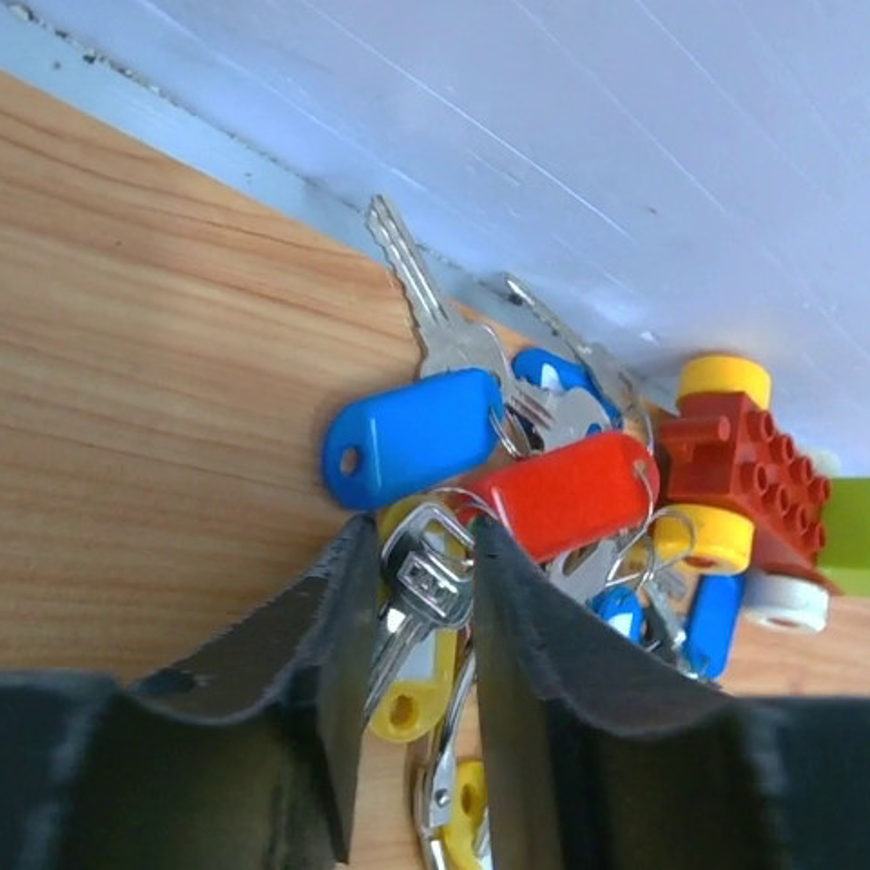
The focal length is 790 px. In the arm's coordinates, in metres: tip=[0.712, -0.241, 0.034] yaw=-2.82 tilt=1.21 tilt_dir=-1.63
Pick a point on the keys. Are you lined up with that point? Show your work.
Keys: pixel (571, 495)
Spot straight below the gripper: (421, 534)
Gap right in the picture ≈ 0.027 m
Gap up in the picture ≈ 0.008 m
Picture right, in the arm's axes = (cos(yaw), sin(yaw)) = (cos(-2.82), sin(-2.82)) = (-0.949, -0.316)
Picture up, in the arm's axes = (-sin(yaw), cos(yaw)) = (0.316, -0.949)
Move = gap right × picture right + gap up × picture up = 0.027 × (-0.949, -0.316) + 0.008 × (0.316, -0.949) = (-0.023, -0.016) m
Goal = tip + move = (0.712, -0.241) + (-0.023, -0.016) = (0.689, -0.257) m
Distance to move = √((-0.023)² + (-0.016)²) = 0.028 m
Lined up (within 0.02 m)? 0.028 ≥ 0.02, so no
